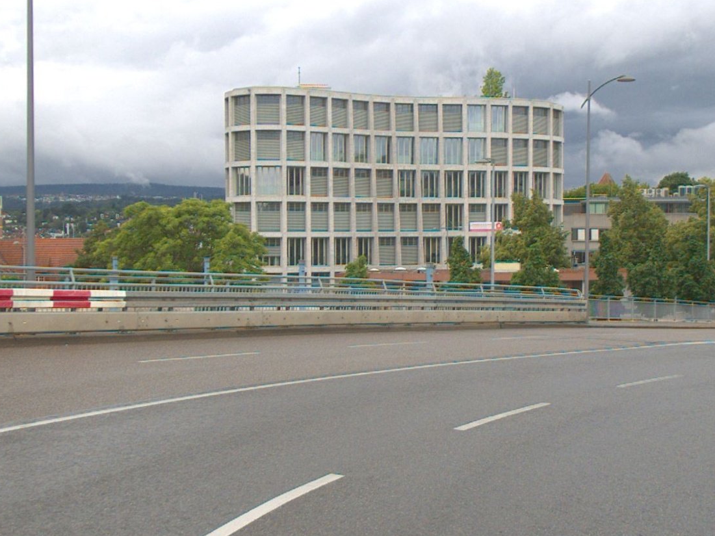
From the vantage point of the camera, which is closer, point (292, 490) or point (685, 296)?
point (292, 490)

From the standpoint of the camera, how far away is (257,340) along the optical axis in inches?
873

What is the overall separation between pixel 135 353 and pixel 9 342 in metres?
2.23

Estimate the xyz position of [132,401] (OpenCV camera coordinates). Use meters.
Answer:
(-2.48, 1.40, 11.52)

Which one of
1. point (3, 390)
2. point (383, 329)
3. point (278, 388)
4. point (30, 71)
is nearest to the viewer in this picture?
point (3, 390)

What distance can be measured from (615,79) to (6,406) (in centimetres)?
3112

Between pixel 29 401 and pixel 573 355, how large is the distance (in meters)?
12.6

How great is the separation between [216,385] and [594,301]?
3195cm

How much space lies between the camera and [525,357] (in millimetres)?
19905

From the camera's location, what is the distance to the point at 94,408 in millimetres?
10915

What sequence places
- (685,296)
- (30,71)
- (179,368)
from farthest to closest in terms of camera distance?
(685,296) → (30,71) → (179,368)

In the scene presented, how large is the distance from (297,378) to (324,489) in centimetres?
716

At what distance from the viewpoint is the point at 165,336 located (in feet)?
69.1

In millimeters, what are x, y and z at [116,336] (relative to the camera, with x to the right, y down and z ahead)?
(-4603, 1244, 20053)

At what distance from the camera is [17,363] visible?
15.1 meters

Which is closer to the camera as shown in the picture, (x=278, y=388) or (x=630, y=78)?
(x=278, y=388)

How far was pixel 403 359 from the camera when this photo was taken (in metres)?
18.1

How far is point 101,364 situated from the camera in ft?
50.9

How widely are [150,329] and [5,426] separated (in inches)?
458

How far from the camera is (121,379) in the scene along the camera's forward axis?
44.1 feet

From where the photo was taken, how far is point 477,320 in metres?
32.0

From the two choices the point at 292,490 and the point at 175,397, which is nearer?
the point at 292,490

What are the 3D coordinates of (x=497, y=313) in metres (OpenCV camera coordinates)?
(4.41, 1.37, 32.99)
